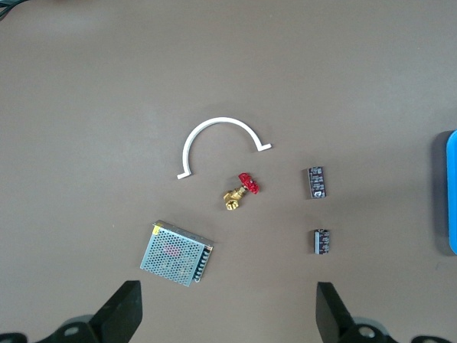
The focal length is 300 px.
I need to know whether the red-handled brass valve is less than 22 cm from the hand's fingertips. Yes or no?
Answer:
No
